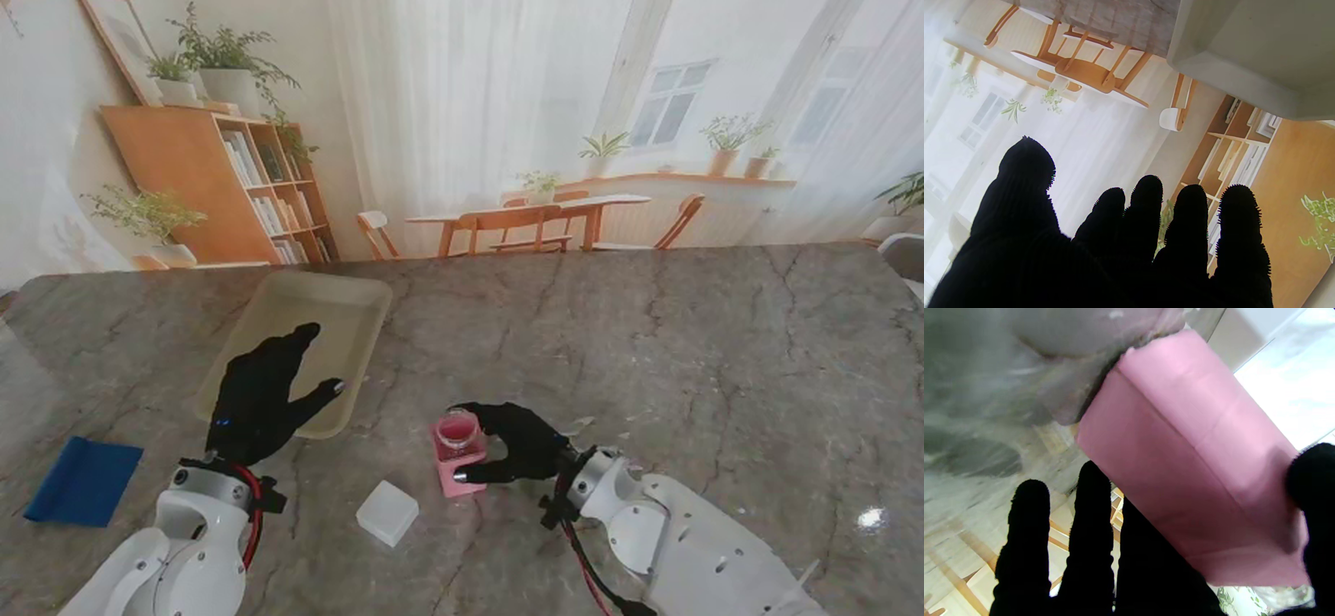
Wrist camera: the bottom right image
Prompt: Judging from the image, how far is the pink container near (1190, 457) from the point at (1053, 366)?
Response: 48 mm

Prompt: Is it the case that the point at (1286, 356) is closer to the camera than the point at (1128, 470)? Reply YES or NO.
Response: NO

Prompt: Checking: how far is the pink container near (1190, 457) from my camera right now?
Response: 73 mm

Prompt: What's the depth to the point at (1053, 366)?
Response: 64 mm

